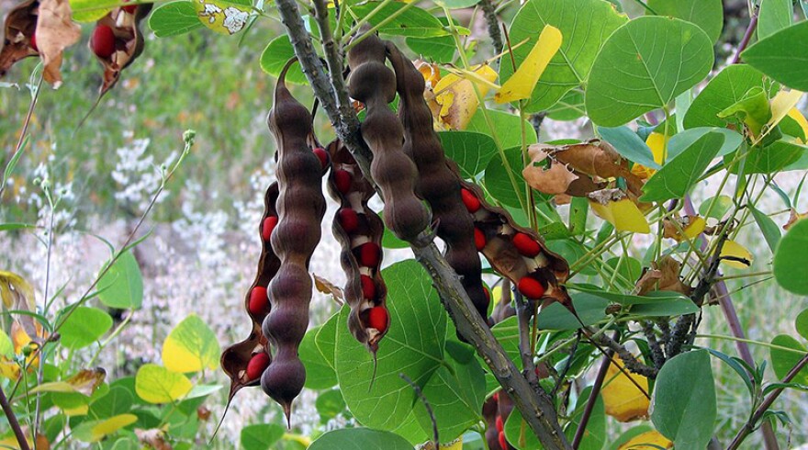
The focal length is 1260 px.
The width of the round green leaf at (394, 350) is 5.4 centimeters.
The real-world width of the dark brown seed pod at (291, 241) is close to 2.1 centimeters.
The span of the dark brown seed pod at (291, 241) along its longest direction is 15.8 centimeters.
The z-distance from the camera to the round green leaf at (394, 350) is 64.0 centimeters.
